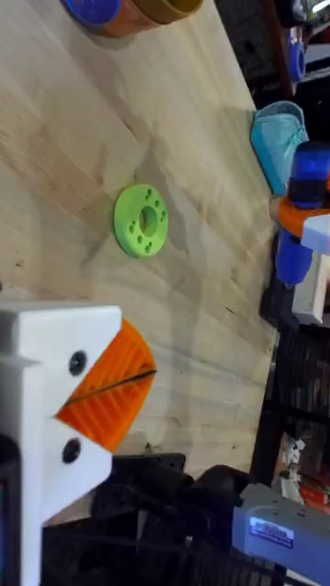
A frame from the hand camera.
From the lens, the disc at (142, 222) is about 17 inches away.
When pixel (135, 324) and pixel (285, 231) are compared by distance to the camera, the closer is pixel (285, 231).
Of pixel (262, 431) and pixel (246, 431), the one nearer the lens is pixel (246, 431).
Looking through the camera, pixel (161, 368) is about 20 inches away.
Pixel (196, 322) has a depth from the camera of 22 inches.
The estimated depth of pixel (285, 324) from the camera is 34 inches.
